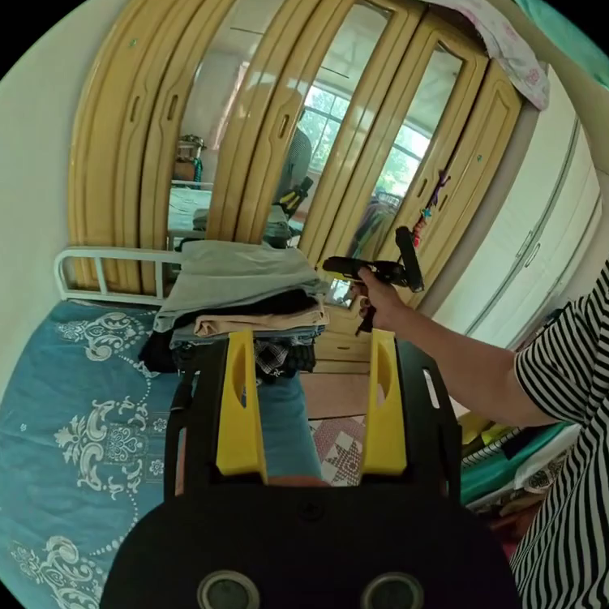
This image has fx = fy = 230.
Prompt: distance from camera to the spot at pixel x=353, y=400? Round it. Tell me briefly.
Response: Its depth is about 191 cm.

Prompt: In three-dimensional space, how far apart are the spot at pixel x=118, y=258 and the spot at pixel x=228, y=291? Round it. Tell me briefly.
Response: They're about 74 cm apart.

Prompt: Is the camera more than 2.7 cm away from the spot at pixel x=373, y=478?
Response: yes

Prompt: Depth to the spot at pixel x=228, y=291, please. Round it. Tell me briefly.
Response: That's 81 cm.

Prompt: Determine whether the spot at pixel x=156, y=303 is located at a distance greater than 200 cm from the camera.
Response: no

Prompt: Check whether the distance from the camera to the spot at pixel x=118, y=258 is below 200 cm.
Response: yes

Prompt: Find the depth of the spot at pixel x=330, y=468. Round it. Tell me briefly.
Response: The spot at pixel x=330, y=468 sits about 138 cm away.

